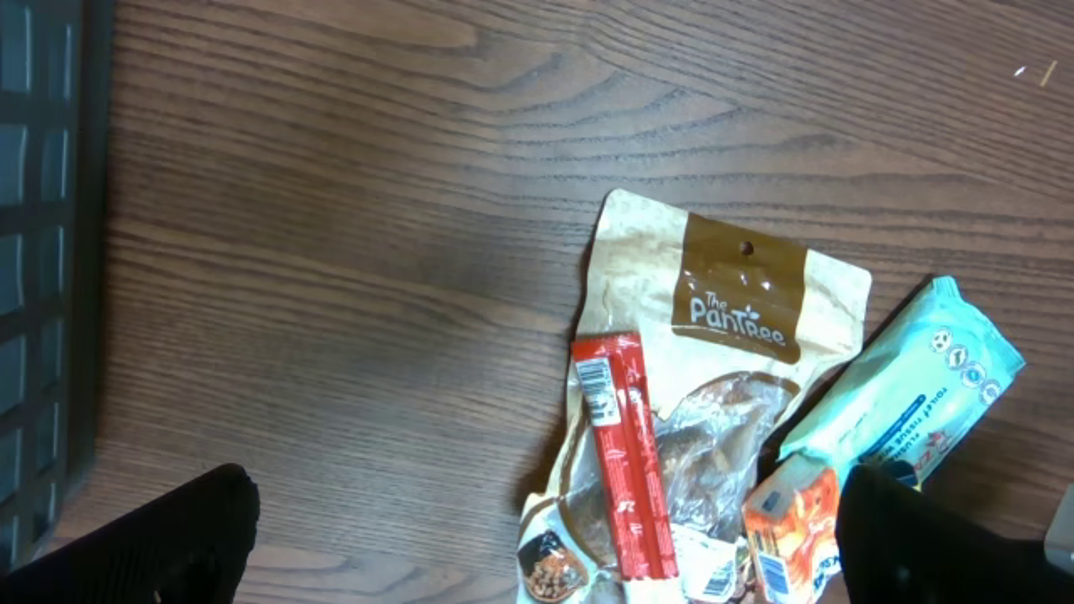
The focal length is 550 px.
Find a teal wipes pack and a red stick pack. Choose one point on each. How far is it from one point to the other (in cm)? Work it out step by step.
Teal wipes pack: at (915, 391), depth ≈ 29.2 cm
Red stick pack: at (609, 359), depth ≈ 25.9 cm
Offset across the image ≈ 17.1 cm
Depth offset = 29.2 - 25.9 = 3.3 cm
Straight-line distance = √(offset across the image² + depth offset²) = √(17.1² + 3.3²) = 17.4 cm
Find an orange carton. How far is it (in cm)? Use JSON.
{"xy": [792, 505], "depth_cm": 26.8}
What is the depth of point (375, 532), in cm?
29.8
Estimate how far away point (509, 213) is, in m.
0.266
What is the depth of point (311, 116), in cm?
24.6
